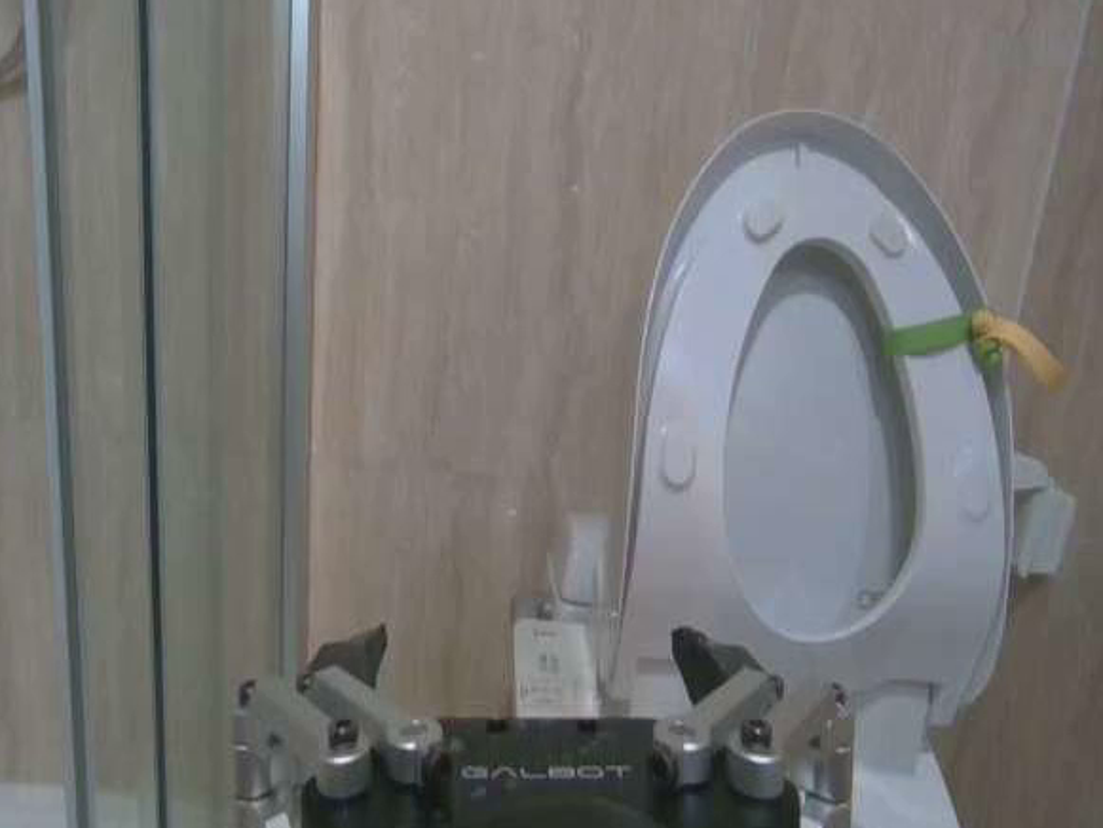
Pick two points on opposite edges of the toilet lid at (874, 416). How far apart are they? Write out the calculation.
True span: about 37.1 cm
Edge pixels: (638, 398), (1009, 427)
Span in the image = sqrt((1009 - 638)^2 + (427 - 398)^2) = 372 px
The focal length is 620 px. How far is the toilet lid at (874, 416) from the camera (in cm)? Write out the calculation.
Depth = focal length * true span / span in the image = 620 * 37.1 / 372 = 61.8 cm
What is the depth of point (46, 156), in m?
0.49
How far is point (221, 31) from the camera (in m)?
0.68
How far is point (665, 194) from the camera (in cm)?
87.7
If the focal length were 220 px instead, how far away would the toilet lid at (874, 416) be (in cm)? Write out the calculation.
Depth = focal length * true span / span in the image = 220 * 37.1 / 372 = 21.9 cm
